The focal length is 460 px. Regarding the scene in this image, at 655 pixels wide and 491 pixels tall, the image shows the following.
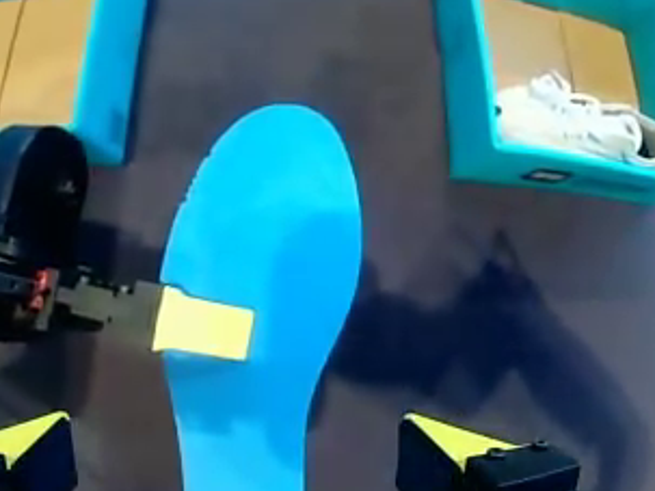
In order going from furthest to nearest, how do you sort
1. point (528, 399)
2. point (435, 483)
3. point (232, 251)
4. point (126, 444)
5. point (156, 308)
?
point (528, 399) → point (126, 444) → point (232, 251) → point (156, 308) → point (435, 483)

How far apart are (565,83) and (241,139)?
17.65 inches

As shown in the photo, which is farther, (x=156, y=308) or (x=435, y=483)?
(x=156, y=308)

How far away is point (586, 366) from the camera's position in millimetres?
556

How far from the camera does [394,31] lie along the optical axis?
22.33 inches

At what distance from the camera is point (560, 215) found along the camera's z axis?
1.860ft

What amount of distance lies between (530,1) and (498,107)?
0.248m

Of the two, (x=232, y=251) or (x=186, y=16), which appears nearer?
(x=232, y=251)

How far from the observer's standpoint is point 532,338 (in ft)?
1.808

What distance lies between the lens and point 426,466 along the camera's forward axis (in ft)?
0.326

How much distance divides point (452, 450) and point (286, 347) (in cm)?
11.3

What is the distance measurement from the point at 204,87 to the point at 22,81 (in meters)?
0.277

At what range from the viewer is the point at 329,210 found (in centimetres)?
21.1

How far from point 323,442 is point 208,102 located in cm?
44.4

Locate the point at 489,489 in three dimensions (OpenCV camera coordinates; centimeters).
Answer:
(3.2, 4.4, 7.3)

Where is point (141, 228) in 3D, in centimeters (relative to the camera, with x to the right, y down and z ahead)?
(-22.4, -2.2, 52.1)

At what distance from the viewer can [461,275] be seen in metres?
0.549

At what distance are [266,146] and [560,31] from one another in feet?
2.011

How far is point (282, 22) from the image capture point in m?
0.555

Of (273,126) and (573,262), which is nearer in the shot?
(273,126)

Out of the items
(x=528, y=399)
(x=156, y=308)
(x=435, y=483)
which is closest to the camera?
(x=435, y=483)

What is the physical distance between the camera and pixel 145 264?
0.518 meters

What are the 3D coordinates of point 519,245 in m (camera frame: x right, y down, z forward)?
(0.253, -0.001, 0.558)
